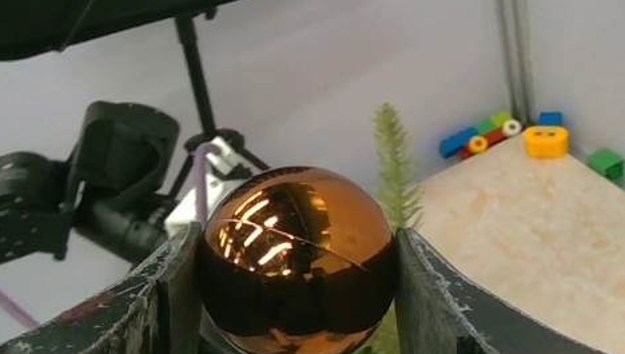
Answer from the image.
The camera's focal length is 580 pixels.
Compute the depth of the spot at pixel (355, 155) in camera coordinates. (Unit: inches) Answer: Roughly 36.3 inches
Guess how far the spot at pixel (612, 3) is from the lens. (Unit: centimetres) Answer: Roughly 69.1 centimetres
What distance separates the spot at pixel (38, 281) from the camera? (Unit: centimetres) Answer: Roughly 84.3 centimetres
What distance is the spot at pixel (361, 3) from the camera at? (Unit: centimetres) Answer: Roughly 79.7 centimetres
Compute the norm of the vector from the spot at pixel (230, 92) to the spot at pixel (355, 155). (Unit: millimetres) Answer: Roughly 237 millimetres
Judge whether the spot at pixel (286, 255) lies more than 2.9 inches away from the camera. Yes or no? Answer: Yes
